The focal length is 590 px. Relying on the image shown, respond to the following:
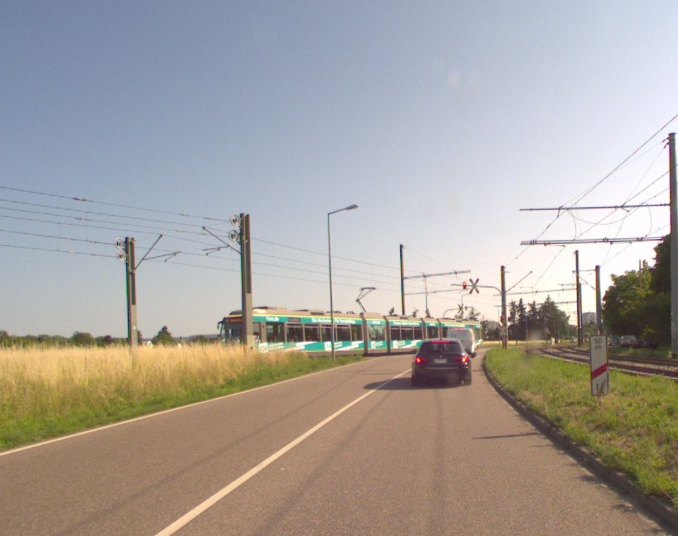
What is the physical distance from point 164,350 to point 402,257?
125 feet

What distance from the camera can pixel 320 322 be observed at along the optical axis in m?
40.9

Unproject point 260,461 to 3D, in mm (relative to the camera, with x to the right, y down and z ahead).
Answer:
(-952, 2386, 7212)

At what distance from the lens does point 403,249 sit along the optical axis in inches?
2329

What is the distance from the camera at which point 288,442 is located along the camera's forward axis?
28.0 ft

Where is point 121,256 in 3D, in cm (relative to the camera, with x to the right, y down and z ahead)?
(-1170, -42, 3418)

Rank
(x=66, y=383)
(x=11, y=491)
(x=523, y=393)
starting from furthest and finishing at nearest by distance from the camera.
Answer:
(x=66, y=383) > (x=523, y=393) > (x=11, y=491)

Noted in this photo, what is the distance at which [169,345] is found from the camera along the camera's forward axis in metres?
23.7

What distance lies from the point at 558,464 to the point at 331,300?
26529 mm

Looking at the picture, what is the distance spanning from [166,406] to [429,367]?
7364 mm

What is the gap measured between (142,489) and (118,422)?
225 inches

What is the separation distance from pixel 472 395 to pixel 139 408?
778cm

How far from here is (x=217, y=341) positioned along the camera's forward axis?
25.5 m

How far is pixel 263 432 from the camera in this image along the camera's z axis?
9.48 meters

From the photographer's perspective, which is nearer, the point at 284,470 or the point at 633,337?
the point at 284,470

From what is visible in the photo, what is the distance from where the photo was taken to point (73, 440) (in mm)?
9523

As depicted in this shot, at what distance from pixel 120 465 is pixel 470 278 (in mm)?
42127

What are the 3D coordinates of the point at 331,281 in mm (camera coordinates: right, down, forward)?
(-301, 802, 32920)

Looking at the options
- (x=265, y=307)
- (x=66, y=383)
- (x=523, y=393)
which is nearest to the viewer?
(x=523, y=393)

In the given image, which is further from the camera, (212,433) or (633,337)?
(633,337)

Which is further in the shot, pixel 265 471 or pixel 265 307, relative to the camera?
pixel 265 307

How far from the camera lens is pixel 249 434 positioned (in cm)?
929

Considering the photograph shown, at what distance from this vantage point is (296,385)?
18744 mm
